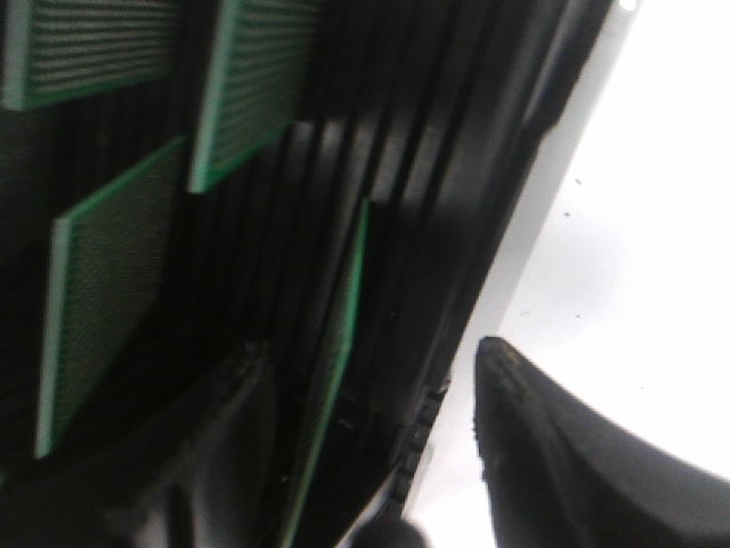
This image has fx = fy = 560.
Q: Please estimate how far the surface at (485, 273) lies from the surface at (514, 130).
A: Between the surface at (485, 273) and the surface at (514, 130), the distance is 4.1 cm.
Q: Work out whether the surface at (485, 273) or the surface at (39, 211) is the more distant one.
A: Comparing how far the surface at (485, 273) and the surface at (39, 211) are from the camera, the farther is the surface at (39, 211).
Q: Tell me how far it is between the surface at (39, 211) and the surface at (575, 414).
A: The vector from the surface at (39, 211) to the surface at (575, 414) has a length of 18.7 cm.
